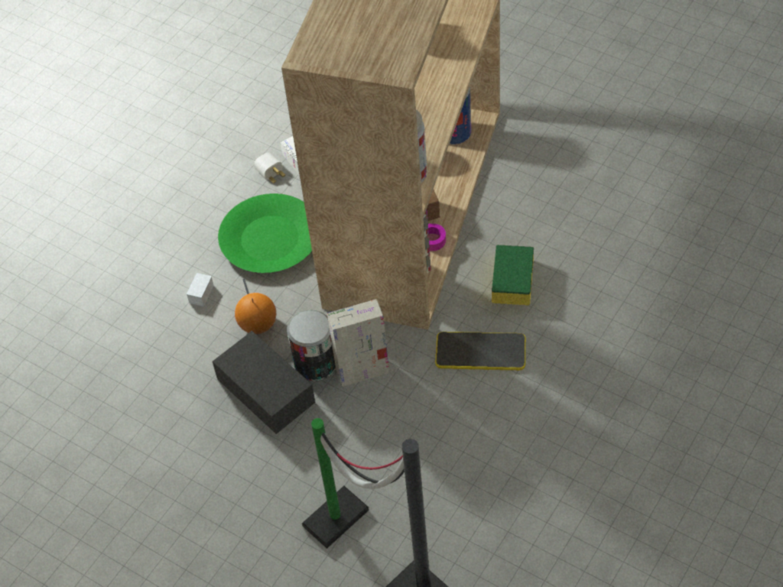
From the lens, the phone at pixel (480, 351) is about 2.41 meters away.
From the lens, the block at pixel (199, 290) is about 2.50 meters away.
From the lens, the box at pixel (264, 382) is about 2.34 meters away.
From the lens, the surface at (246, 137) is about 2.75 meters away.
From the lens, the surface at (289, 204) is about 2.62 meters away.
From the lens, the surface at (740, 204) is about 2.58 meters away.
